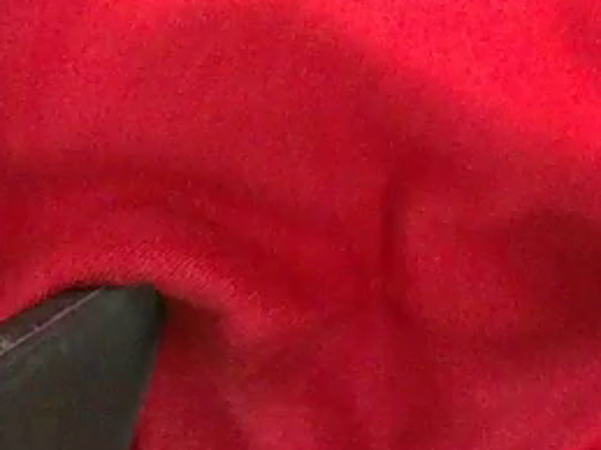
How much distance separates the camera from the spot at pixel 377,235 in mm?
Estimated at 142 millimetres.
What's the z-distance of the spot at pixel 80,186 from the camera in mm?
That's 141 millimetres.
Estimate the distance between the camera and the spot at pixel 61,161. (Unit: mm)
It's about 140 millimetres away.
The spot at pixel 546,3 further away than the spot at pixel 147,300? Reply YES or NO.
NO
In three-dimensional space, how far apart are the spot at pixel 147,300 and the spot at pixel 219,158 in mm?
Around 27 millimetres, point to point.
